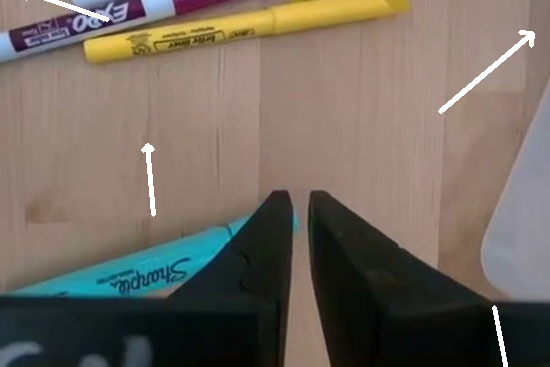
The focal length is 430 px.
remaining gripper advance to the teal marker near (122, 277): 3.5 cm
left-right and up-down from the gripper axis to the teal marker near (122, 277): 6.2 cm left / 4.4 cm down
